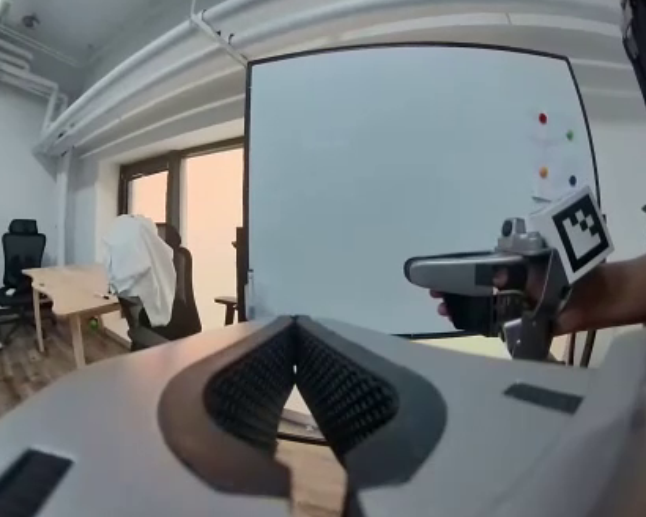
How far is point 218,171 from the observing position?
1606 millimetres

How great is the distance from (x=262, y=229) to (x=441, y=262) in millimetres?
560

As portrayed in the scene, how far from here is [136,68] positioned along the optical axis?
0.741m

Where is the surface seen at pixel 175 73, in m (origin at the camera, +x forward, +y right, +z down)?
(0.878, -0.790, -0.980)

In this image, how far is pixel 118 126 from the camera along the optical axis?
1448 mm

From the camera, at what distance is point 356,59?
56.1 cm

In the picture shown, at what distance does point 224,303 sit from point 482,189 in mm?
1266

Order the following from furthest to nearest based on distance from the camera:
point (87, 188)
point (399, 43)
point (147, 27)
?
1. point (87, 188)
2. point (147, 27)
3. point (399, 43)

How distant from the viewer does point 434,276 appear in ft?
0.715

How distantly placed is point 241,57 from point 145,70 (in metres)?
0.548

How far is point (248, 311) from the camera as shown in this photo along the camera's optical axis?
68.7cm

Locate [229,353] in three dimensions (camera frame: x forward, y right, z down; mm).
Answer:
(79, -31, 34)

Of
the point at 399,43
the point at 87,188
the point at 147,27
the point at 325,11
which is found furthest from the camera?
the point at 87,188

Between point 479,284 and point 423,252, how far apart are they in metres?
0.462

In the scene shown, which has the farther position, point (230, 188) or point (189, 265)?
point (230, 188)

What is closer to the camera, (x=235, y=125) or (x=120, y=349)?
(x=235, y=125)

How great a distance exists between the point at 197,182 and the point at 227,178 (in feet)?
1.034

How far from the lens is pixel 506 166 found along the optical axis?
574 mm

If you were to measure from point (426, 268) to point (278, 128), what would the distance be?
2.000ft

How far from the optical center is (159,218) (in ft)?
5.981

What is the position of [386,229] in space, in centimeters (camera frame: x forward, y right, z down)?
(64.2, 17.3, -7.5)

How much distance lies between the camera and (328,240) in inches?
26.21

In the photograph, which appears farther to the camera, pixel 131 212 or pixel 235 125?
pixel 131 212
